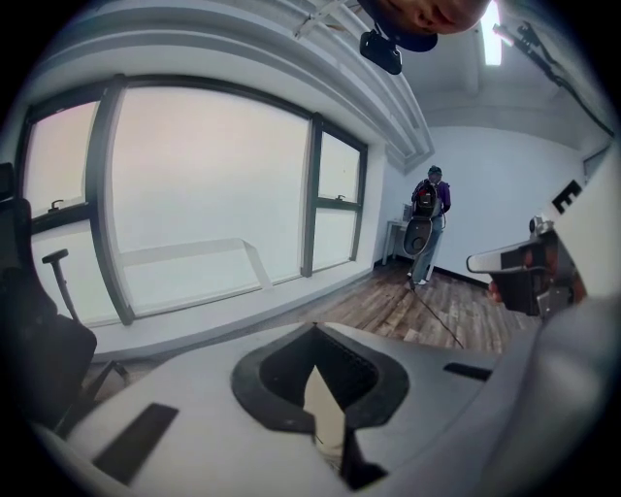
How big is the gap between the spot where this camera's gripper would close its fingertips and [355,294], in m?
1.481

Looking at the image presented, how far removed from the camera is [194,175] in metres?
0.769

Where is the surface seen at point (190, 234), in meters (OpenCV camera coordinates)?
(-0.860, -0.106, 0.854)

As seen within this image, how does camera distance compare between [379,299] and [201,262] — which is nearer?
[201,262]

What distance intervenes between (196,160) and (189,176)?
0.117m

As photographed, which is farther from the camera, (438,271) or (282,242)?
(438,271)

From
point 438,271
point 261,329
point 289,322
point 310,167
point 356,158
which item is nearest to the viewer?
point 261,329

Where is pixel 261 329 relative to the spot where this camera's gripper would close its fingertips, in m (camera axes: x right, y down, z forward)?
(-0.371, 0.518, 0.823)

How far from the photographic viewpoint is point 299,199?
4.517 ft

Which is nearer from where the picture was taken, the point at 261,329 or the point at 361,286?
the point at 261,329

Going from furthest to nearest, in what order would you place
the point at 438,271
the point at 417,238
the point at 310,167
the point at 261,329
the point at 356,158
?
the point at 438,271 > the point at 356,158 > the point at 417,238 > the point at 310,167 > the point at 261,329

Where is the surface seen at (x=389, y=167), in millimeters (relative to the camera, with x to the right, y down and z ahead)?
(1111, -1187, 1807)

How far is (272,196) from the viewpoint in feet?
3.916

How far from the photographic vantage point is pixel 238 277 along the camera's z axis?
1.171m

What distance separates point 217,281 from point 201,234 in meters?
0.408

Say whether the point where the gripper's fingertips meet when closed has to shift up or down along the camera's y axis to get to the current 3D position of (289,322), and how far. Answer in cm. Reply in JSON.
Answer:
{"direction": "down", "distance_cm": 50.2}

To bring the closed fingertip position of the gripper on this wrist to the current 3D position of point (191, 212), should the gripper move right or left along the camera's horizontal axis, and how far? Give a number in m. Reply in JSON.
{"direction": "left", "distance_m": 0.843}

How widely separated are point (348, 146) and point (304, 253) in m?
1.452

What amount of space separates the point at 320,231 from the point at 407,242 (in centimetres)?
105.9

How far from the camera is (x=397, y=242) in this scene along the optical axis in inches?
101.09

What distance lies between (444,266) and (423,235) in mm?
1158

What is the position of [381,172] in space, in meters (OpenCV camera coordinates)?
(0.904, -1.010, 1.677)

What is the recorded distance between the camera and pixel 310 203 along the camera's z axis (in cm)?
137.2

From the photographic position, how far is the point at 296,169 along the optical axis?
126.6 centimetres

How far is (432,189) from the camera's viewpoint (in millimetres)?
1353

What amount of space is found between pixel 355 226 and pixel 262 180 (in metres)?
1.439

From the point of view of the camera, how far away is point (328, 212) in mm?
1664
